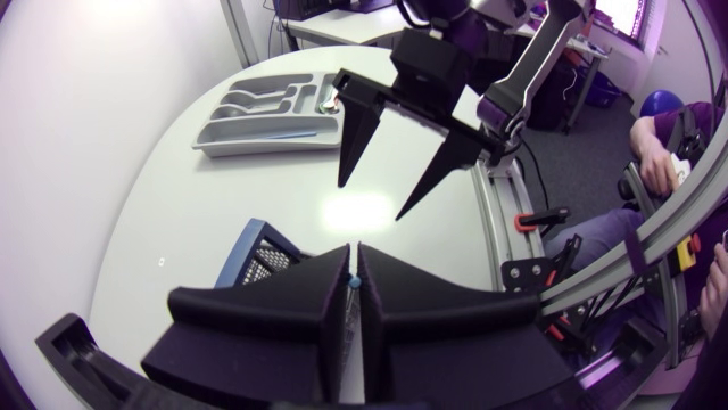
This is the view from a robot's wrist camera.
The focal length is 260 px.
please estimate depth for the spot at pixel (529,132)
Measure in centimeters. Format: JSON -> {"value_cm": 145.4}
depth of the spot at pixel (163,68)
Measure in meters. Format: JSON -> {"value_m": 0.651}
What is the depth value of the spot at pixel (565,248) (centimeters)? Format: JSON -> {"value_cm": 28.8}
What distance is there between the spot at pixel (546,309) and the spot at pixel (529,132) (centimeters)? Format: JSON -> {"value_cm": 167.0}
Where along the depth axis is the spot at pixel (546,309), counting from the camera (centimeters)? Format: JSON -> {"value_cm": 21.1}
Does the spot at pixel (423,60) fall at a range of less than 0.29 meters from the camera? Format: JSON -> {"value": true}
